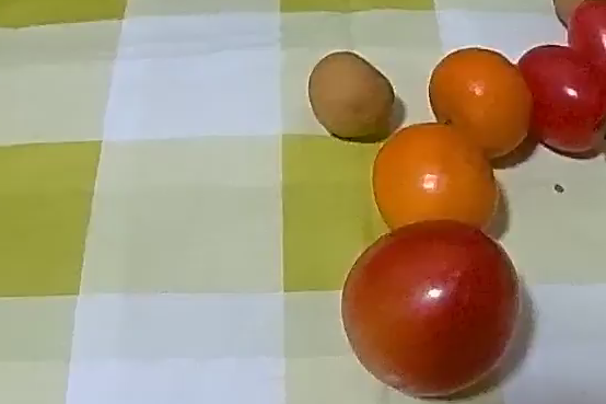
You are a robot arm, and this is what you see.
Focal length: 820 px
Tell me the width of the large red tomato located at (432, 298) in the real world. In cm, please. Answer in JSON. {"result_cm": 4.1}
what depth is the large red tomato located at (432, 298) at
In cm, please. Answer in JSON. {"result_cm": 18.1}
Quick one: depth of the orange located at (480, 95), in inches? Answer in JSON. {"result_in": 9.1}
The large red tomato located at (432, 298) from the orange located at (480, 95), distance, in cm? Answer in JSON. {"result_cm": 7.8}
